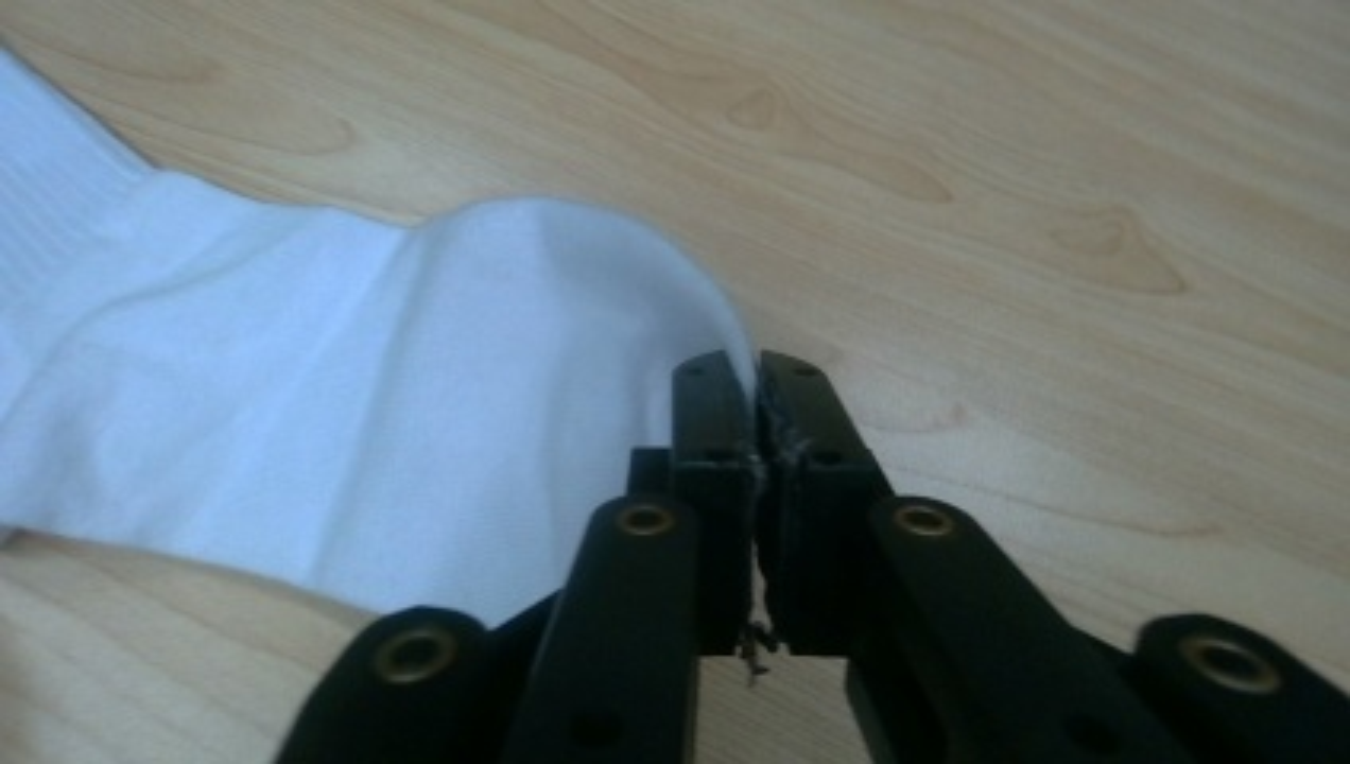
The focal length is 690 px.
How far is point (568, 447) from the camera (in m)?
0.148
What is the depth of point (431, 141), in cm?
17.9
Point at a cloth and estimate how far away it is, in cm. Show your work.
Pixel: (329, 399)
Edge pixels: (281, 577), (375, 220)
Size in pixels = √((375 − 281)² + (577 − 220)²) = 369 px
Actual size ≈ 8.4 cm
Distance from the camera = focal length × actual size / size in pixels = 690 × 8.4 / 369 = 15.7 cm
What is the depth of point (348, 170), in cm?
17.4
